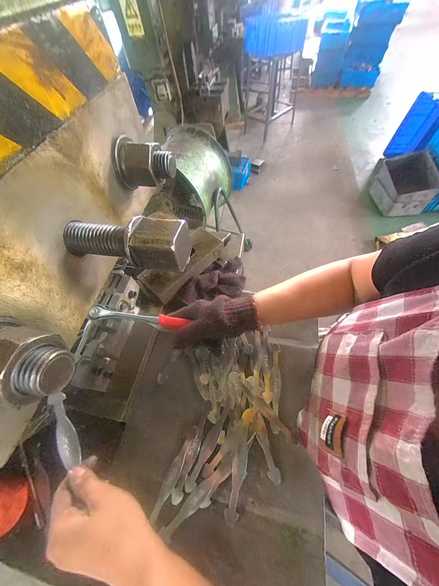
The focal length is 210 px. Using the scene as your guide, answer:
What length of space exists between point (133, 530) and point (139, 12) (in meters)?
1.827

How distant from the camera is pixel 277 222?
1.757 metres

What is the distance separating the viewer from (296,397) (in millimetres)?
358

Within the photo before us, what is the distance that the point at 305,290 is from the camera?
13.03 inches

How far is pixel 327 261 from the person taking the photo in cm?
159.6

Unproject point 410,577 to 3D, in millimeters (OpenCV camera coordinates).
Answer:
(141, 209, 154)

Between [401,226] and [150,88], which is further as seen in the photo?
[401,226]

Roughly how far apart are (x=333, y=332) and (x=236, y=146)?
258.3 centimetres

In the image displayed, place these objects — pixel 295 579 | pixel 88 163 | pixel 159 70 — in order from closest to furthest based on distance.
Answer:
pixel 88 163 → pixel 295 579 → pixel 159 70

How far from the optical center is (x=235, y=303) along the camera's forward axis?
327 mm

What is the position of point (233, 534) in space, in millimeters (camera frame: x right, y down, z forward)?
(20, 337, 291)

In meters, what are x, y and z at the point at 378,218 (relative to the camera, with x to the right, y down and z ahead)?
(1.283, -0.598, 1.682)

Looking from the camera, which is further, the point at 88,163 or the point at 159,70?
the point at 159,70

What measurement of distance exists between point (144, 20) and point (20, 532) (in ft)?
6.206

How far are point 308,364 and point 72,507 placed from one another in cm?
36.8

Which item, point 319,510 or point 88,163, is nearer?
point 88,163

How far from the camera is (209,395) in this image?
0.384 metres

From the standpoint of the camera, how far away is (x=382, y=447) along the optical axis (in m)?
0.176

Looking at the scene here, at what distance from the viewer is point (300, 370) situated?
38.4 centimetres

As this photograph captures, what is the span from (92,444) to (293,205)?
81.46 inches

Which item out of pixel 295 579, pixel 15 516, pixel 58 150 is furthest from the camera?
pixel 15 516

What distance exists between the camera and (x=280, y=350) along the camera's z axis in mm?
412

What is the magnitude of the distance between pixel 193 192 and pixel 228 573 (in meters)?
1.067
